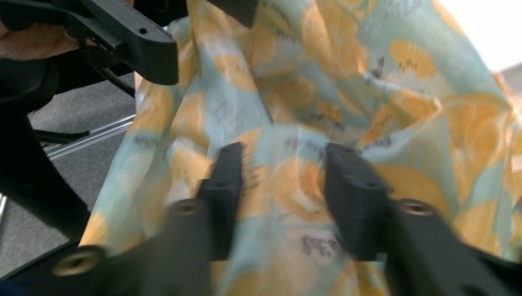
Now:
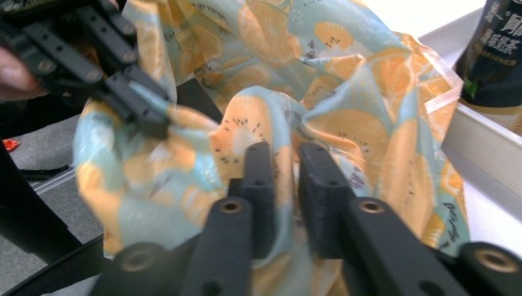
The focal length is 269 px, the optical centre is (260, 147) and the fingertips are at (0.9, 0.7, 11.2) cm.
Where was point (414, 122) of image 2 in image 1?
[491, 206]
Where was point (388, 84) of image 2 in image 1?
[467, 137]
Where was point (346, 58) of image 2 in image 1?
[418, 97]
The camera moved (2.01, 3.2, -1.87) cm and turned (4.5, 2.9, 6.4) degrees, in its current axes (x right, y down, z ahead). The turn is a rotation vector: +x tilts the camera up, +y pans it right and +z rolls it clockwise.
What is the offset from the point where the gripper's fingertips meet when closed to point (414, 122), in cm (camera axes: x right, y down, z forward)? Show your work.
In image 1: (491, 206)
Lens distortion: small
Without the rotation = (491, 206) rotated by (-4.5, -2.9, -6.4) degrees = (478, 201)
Shift in y = 201 - 122 = 79 px
Pixels from centre = 201 - 147 = 54 px
Depth = (focal length · move down - pixels from centre · move ahead) / shift = (269 · 3.2 - 54 · (-1.87)) / 79 = (860.8 - (-100.98)) / 79 = 961.78 / 79 = 12.2 cm
Right of the camera = (x - centre x) · depth / focal length = (414 - 260) · 12.2 / 269 = 7.0 cm
Down from the camera = (y - centre y) · depth / focal length = (122 - 147) · 12.2 / 269 = -1.1 cm
From the fingertips = (right, down, depth) - fingertips = (7.0, -1.1, 12.2) - (0.9, 0.7, 11.2) = (6.1, -1.8, 1.0) cm
Would the fingertips close on that exact spot? no
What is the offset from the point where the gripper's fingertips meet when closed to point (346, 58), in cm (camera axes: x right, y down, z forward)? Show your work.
In image 1: (418, 97)
Lens distortion: small
Without the rotation = (418, 97) rotated by (-4.5, -2.9, -6.4) degrees = (393, 104)
Shift in x = 393 - 346 = 47 px
Pixels from centre = 393 - 260 = 133 px
Depth = (focal length · move right - pixels from centre · move ahead) / shift = (269 · 2.01 - 133 · (-1.87)) / 47 = (540.69 - (-248.71)) / 47 = 789.4 / 47 = 16.8 cm
Right of the camera = (x - centre x) · depth / focal length = (346 - 260) · 16.8 / 269 = 5.4 cm
Down from the camera = (y - centre y) · depth / focal length = (58 - 147) · 16.8 / 269 = -5.6 cm
From the fingertips = (right, down, depth) - fingertips = (5.4, -5.6, 16.8) - (0.9, 0.7, 11.2) = (4.5, -6.3, 5.6) cm
Would the fingertips close on that exact spot? no
